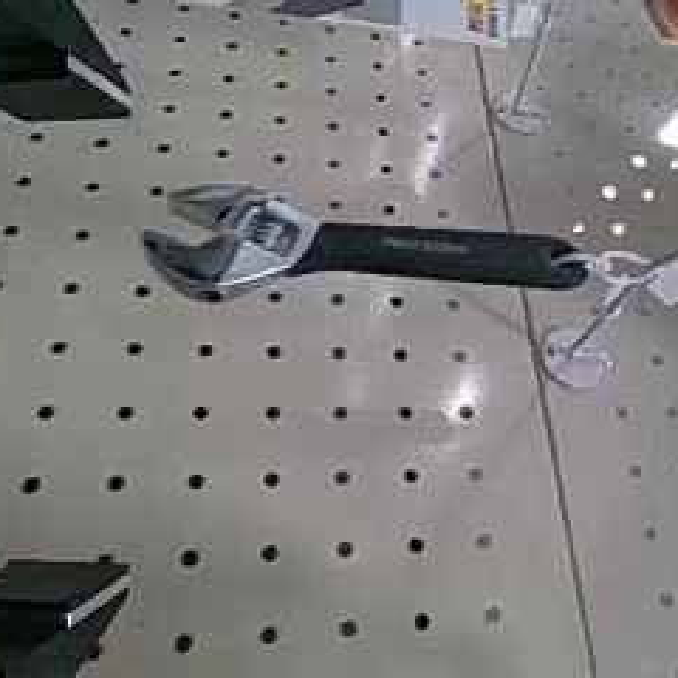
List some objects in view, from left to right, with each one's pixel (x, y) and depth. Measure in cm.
- black handled adjustable wrench: [255, 238]; 19.3 cm
- metal pegboard hook: [515, 111]; 38.8 cm

